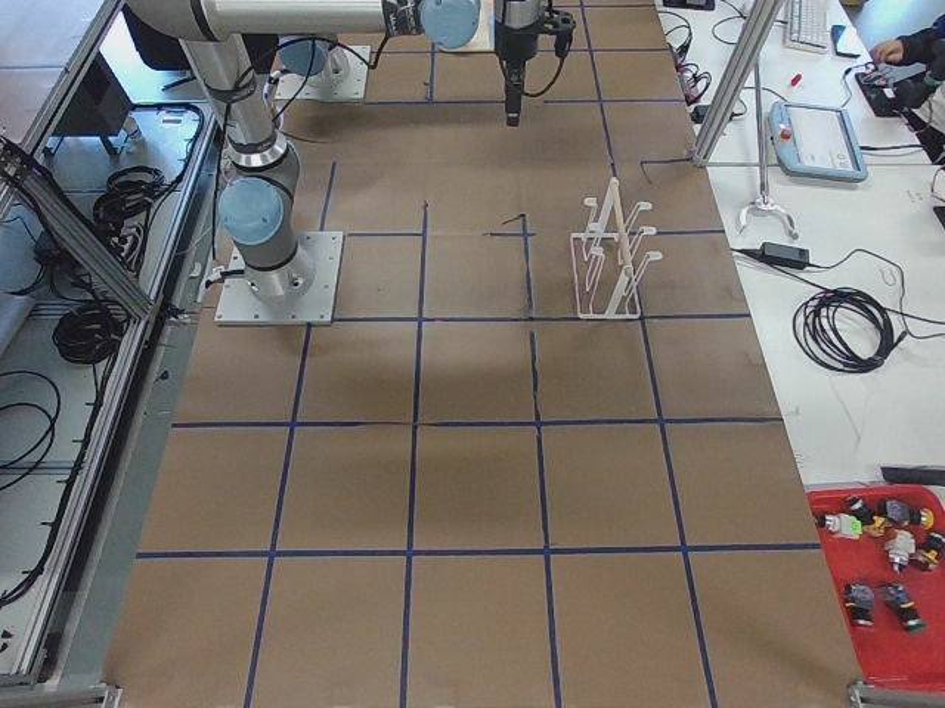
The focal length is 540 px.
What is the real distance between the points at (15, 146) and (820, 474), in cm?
206.8
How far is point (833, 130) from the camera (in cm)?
153.3
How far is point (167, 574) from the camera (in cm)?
93.0
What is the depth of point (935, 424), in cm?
112.9
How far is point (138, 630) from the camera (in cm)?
88.6
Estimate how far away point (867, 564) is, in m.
0.988
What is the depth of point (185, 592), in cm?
91.6
